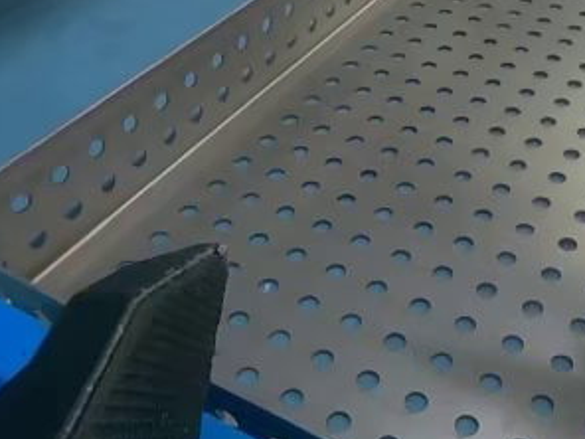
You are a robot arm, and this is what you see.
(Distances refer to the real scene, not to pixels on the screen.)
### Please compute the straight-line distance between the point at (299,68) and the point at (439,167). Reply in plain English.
I'd say 87 mm.

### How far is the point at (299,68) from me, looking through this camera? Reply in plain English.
331 mm, roughly.

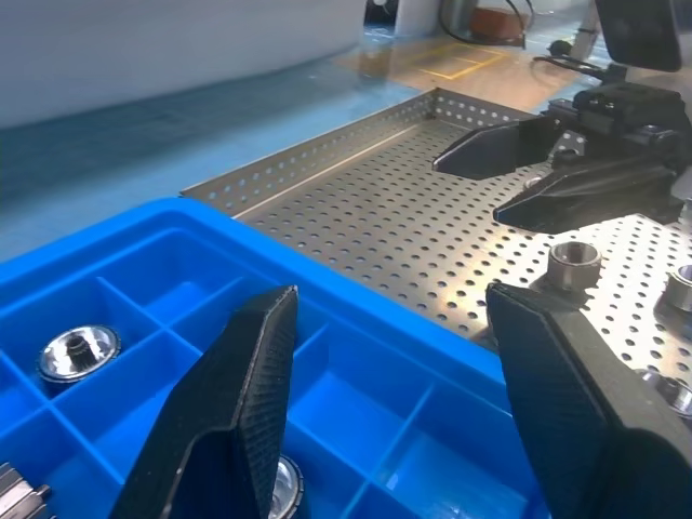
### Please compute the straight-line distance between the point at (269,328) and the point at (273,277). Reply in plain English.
I'd say 140 mm.

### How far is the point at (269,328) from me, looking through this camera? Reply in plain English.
79 mm, roughly.

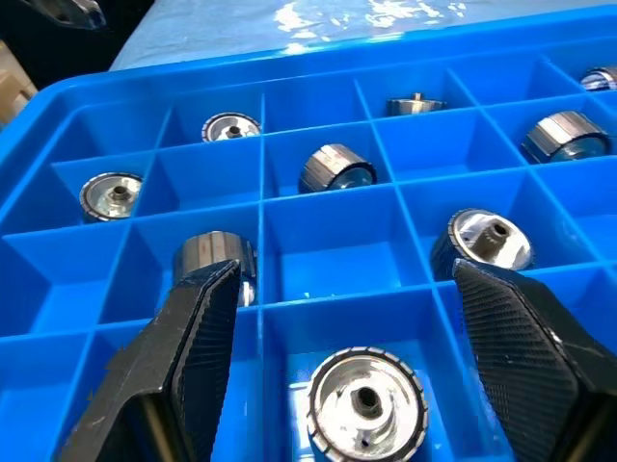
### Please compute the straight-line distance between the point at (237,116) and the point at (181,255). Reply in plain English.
I'd say 93 mm.

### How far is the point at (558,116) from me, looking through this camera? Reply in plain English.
174 mm, roughly.

